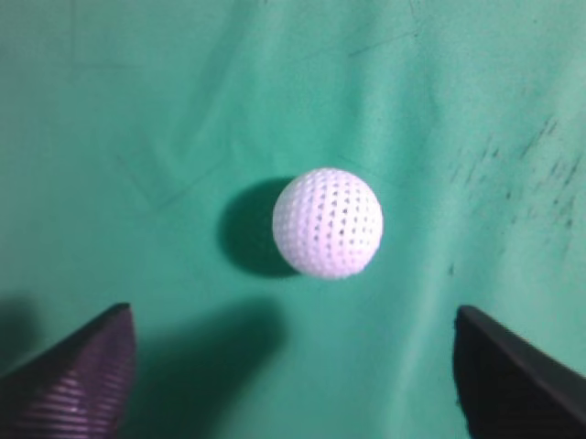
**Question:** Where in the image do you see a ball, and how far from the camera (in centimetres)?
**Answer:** (328, 223), 14 centimeters

